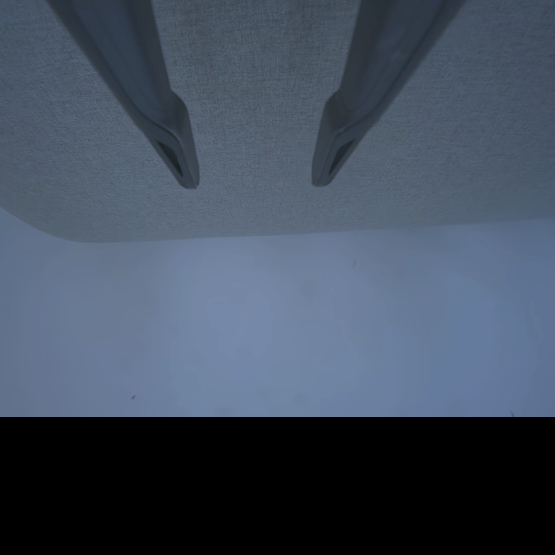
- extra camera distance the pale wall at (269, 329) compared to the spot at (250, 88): 30 centimetres.
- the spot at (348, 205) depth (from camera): 31 centimetres.
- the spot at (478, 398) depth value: 45 centimetres.
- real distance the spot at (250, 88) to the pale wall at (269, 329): 41 centimetres.
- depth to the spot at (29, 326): 44 centimetres.
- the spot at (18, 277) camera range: 48 centimetres.
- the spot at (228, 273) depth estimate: 51 centimetres.
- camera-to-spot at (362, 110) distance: 7 centimetres.
